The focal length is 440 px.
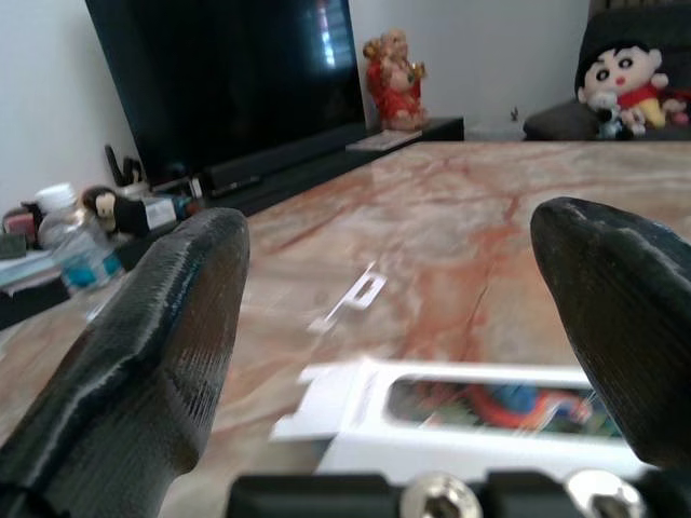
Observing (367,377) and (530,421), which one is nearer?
(530,421)

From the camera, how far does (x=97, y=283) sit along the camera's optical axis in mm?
418

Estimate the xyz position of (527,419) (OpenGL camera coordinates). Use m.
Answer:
(0.089, -0.080, -0.208)

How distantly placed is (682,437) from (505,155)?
753 mm

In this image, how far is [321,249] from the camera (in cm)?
50.7

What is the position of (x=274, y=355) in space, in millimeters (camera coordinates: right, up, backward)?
(-51, -79, -334)

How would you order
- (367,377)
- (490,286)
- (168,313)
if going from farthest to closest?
(490,286) > (367,377) > (168,313)

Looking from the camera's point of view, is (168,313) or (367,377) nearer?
(168,313)

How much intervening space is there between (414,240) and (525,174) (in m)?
0.266

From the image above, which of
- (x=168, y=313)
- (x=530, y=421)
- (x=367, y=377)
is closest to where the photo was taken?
(x=168, y=313)

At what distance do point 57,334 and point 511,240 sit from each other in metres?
0.460

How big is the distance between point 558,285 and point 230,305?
0.067m

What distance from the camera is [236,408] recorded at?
0.289 metres

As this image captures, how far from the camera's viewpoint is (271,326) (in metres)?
0.373

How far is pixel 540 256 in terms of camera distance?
3.87 inches

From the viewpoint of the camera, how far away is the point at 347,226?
56.4 centimetres

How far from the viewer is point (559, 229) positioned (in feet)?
0.285

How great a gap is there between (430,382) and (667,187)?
0.457 meters

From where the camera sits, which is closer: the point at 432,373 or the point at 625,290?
the point at 625,290

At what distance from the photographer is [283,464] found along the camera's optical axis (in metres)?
0.242

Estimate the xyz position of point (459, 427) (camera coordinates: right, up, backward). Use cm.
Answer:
(5.8, -8.6, -21.4)

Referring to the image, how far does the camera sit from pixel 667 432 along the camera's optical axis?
0.212 feet

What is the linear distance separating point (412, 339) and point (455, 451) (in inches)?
4.91
